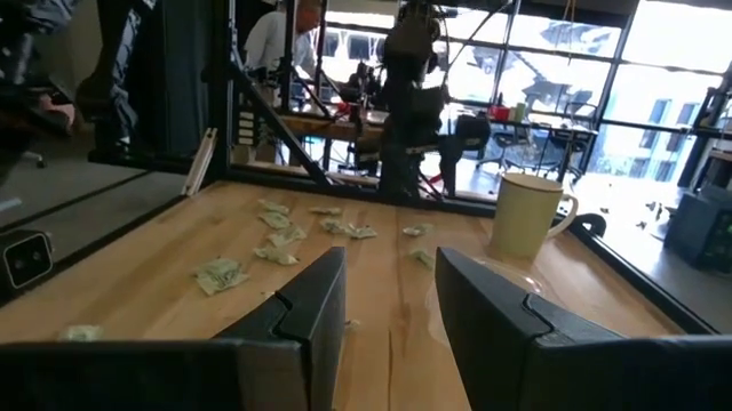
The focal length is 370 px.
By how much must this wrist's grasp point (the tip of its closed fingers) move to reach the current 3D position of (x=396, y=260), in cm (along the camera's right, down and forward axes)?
(3.6, 6.3, 42.2)

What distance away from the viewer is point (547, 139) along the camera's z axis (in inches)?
160.73

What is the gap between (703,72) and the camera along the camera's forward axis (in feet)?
12.770

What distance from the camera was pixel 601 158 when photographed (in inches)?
163.81

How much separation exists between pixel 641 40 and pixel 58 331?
514.1 centimetres

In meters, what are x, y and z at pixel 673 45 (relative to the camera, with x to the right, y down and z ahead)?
(3.247, -1.663, 3.875)

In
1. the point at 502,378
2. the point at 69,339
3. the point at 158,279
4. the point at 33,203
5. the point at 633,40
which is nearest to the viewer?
the point at 502,378

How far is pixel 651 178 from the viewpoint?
4114mm

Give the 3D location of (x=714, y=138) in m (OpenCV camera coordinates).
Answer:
(3.188, -0.589, 3.360)

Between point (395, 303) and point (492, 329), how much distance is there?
0.368m

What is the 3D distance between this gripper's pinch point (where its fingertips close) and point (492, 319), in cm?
4.0

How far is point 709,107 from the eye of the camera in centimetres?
342.2

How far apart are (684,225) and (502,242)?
3315 millimetres

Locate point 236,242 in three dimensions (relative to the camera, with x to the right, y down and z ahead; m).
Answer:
(-0.177, 0.054, 0.519)

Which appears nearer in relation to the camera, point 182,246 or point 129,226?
point 182,246

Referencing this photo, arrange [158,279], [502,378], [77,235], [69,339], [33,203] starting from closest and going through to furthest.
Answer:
[502,378]
[69,339]
[158,279]
[77,235]
[33,203]

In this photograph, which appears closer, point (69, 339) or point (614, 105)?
point (69, 339)

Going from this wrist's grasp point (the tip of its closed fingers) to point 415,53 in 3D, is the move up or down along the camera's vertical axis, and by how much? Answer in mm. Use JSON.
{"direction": "up", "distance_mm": 204}

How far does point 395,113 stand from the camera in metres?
0.504

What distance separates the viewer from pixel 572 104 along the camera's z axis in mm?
4120

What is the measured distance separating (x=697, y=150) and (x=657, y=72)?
36.44 inches

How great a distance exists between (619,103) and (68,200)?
5.150 metres

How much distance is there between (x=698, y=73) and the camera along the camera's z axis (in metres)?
3.903

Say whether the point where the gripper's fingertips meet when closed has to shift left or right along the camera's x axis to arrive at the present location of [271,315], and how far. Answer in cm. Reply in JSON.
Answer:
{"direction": "left", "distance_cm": 2.7}

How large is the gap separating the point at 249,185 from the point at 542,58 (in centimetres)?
425.4

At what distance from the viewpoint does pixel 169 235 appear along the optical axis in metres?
0.512

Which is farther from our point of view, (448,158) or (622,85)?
(622,85)
